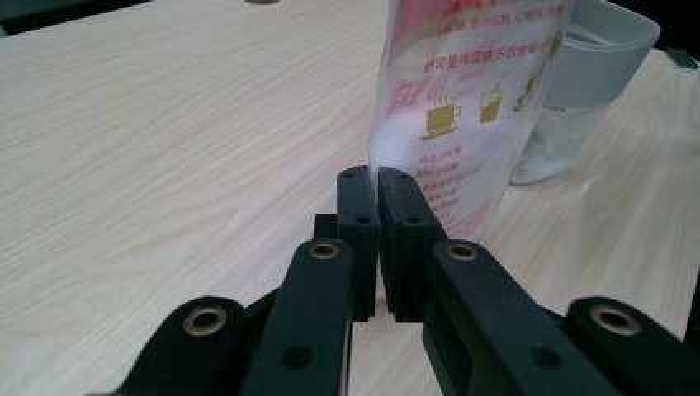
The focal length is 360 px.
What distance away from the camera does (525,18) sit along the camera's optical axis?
9.4 centimetres

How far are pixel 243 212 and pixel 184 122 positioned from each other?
11.2 cm

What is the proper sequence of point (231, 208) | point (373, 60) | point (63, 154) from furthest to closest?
point (373, 60), point (63, 154), point (231, 208)

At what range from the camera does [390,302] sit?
8.9 cm

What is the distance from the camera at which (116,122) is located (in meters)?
0.284

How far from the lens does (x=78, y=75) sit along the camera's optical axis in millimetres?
329

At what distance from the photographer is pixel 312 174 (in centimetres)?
25.6

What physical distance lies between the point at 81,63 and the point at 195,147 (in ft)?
0.608

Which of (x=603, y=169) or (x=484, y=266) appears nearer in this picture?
(x=484, y=266)

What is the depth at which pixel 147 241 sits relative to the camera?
8.31 inches

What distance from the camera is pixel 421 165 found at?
119 millimetres

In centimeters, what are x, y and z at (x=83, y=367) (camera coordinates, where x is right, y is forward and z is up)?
(-12.3, 16.4, -7.8)

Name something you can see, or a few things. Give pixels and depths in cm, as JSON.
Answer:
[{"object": "pouch", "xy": [461, 99], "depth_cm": 10.3}, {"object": "white cup", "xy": [595, 56], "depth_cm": 18.3}]

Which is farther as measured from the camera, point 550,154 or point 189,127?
point 189,127

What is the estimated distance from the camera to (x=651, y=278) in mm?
211

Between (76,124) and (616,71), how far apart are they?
37.1 cm

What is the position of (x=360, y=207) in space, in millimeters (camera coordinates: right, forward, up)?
(3, 92, -2)

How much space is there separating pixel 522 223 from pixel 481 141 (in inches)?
5.40
